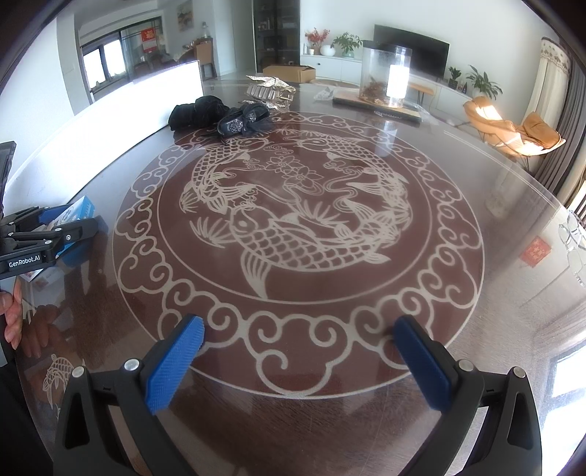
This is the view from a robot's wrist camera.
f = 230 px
The distance from the camera to the surface at (238, 97) is 14.3 in.
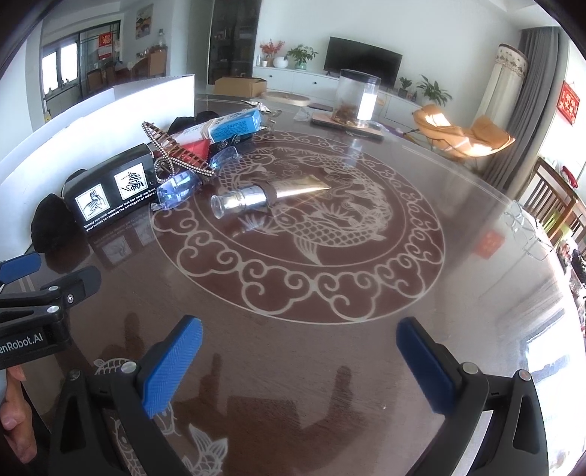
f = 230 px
The distance from the camera to the surface at (250, 223) is 8.3 in.
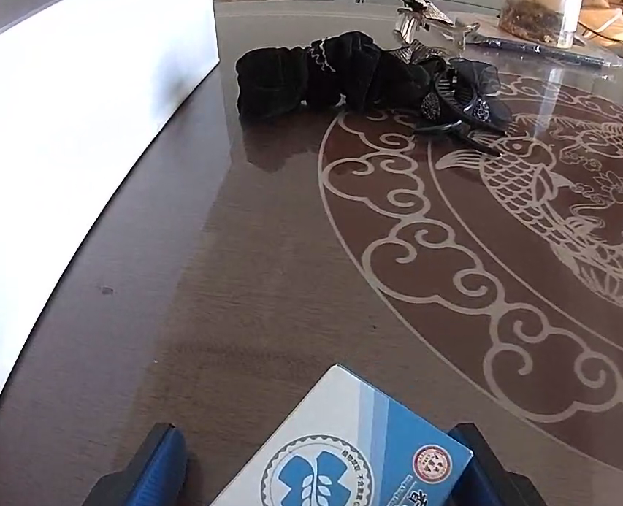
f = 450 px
The distance from the camera to the surface at (599, 172) is 8.9 in.
